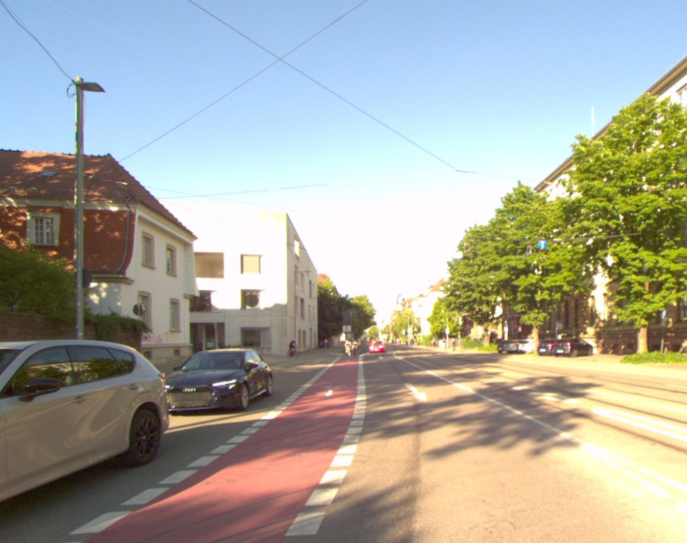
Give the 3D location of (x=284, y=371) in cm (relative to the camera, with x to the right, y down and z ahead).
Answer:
(-287, 532, 2525)

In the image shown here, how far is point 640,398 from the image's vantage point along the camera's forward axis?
10.5 metres

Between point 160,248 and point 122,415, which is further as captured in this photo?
point 160,248

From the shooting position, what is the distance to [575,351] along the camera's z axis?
3242 centimetres

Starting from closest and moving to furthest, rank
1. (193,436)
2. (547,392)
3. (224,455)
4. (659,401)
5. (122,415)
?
1. (122,415)
2. (224,455)
3. (193,436)
4. (659,401)
5. (547,392)

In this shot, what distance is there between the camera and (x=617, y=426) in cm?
724

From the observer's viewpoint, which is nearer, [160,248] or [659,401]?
[659,401]

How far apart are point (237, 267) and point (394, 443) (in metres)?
41.4

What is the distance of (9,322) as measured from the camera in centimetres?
1562

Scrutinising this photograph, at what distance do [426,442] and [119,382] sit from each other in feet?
14.1

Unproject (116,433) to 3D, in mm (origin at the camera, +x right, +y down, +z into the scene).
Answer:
(-2614, 1966, 6051)

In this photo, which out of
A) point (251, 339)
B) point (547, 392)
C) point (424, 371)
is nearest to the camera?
point (547, 392)

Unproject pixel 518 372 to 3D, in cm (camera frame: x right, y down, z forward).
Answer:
(819, 458, 2013)

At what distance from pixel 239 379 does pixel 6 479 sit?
670 cm

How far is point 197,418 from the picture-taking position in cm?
1092

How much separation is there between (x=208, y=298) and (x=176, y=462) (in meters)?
48.8

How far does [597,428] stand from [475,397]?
501cm

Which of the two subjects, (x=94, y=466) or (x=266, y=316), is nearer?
(x=94, y=466)

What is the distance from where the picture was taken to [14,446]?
475cm

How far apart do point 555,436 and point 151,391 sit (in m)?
6.18

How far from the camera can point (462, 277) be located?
51.6 m

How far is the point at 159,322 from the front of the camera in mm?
27801

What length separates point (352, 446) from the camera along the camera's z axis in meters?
7.27
